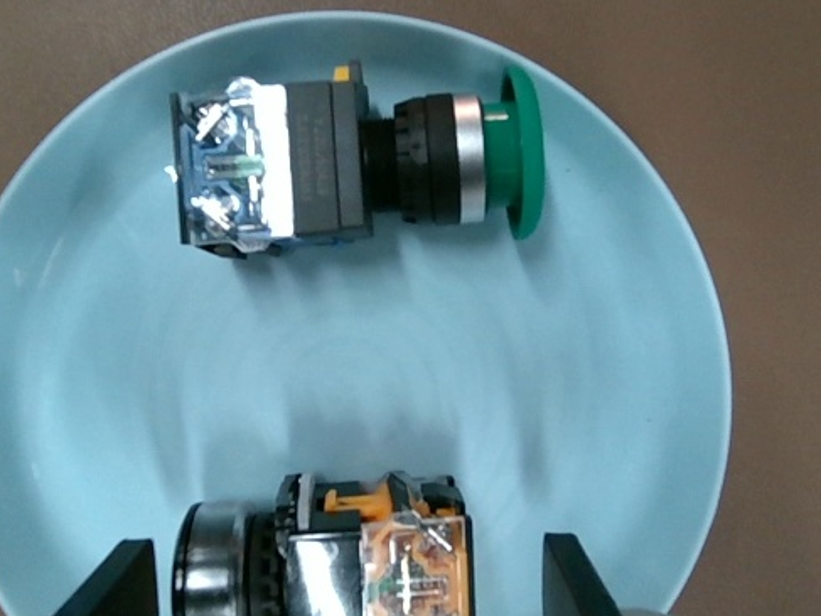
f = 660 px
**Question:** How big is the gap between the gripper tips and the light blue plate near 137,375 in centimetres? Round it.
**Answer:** approximately 7 cm

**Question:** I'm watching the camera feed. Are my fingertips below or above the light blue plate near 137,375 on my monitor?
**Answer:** below

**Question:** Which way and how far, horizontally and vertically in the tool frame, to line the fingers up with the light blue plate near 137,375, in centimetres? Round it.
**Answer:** 6 cm to the left, then 4 cm up

